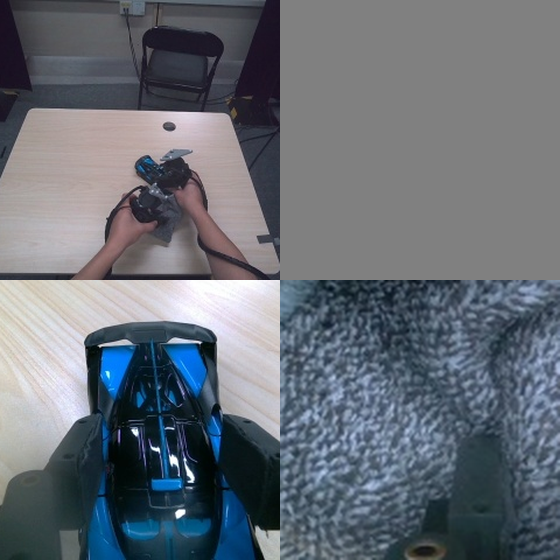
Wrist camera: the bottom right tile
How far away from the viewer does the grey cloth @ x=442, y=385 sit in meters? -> 0.097
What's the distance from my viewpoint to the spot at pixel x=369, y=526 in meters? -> 0.090
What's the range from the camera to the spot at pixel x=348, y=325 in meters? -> 0.096
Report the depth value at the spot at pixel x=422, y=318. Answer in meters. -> 0.096
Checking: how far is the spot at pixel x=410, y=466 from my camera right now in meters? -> 0.093
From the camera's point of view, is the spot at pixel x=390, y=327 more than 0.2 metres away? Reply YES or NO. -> NO.
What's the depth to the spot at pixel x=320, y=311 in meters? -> 0.094
